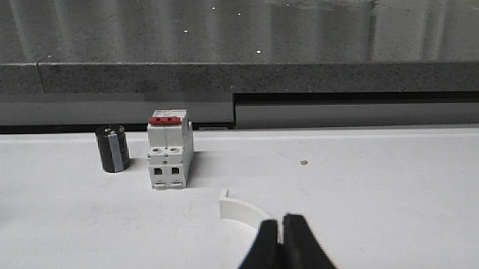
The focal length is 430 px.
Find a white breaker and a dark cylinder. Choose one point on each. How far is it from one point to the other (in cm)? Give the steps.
White breaker: at (169, 129), depth ~ 43.6 cm
Dark cylinder: at (110, 136), depth ~ 46.5 cm
Difference in the image plane ~ 7.0 cm
Depth difference = 46.5 - 43.6 = 2.9 cm
Distance = sqrt(difference in the image plane**2 + depth difference**2) = sqrt(7.0**2 + 2.9**2) = 7.6 cm
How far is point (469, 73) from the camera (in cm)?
53.8
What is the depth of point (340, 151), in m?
0.53
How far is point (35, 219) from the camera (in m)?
0.41
